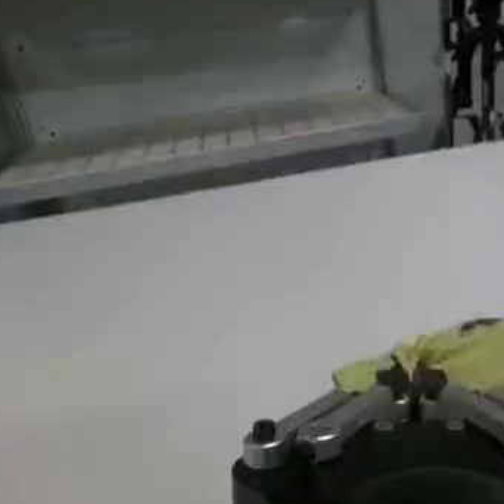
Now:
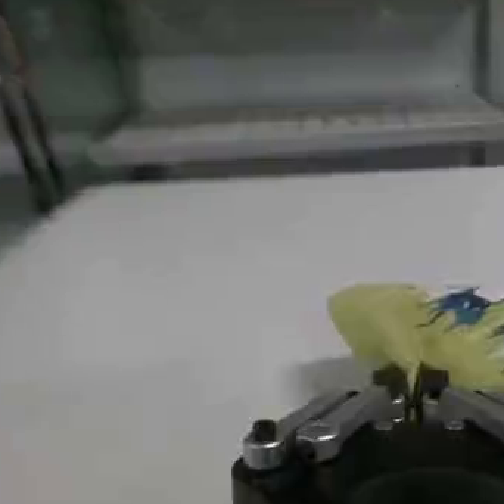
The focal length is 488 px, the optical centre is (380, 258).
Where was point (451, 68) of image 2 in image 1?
[349, 71]
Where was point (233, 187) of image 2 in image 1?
[111, 215]
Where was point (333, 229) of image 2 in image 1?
[209, 243]
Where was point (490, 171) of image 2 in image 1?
[371, 167]
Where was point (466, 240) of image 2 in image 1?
[339, 237]
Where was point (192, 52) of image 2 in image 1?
[78, 81]
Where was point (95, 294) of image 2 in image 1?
out of view
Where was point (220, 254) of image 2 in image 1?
[87, 284]
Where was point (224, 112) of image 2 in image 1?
[121, 140]
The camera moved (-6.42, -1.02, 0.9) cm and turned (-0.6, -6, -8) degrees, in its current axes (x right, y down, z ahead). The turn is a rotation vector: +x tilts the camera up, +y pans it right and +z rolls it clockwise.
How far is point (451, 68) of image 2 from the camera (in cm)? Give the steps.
In image 1: (349, 71)
Lens distortion: small
Without the rotation = (349, 71) rotated by (0.6, 6, 8) degrees = (427, 66)
Parallax in x = 427 - 451 = -24 px
Pixels from centre = 427 - 380 = 47 px
Depth = (focal length · move right - pixels from centre · move ahead) / parallax = (488 · (-6.42) - 47 · 0.9) / (-24) = (-3132.96 - 42.3) / (-24) = -3175.26 / (-24) = 132.3 cm
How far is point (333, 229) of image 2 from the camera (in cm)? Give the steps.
In image 1: (209, 243)
Lens distortion: small
Without the rotation = (209, 243) rotated by (0.6, 6, 8) degrees = (268, 219)
Parallax in x = 268 - 333 = -65 px
Pixels from centre = 268 - 380 = -112 px
Depth = (focal length · move right - pixels from centre · move ahead) / parallax = (488 · (-6.42) - (-112) · 0.9) / (-65) = (-3132.96 - (-100.8)) / (-65) = -3032.16 / (-65) = 46.6 cm
